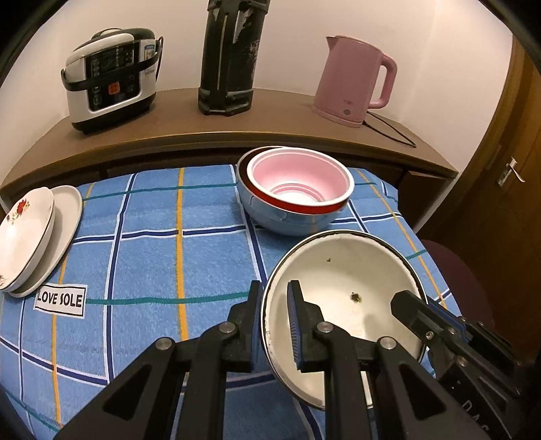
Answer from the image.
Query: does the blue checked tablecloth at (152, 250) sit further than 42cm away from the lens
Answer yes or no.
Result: No.
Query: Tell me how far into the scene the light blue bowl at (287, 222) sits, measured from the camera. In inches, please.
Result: About 7.5in.
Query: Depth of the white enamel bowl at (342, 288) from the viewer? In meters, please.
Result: About 0.145m.
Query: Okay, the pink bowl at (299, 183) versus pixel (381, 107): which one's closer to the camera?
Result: The pink bowl at (299, 183).
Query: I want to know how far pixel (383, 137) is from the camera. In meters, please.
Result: About 0.462m.
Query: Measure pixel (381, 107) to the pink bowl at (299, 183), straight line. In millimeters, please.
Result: About 406mm.
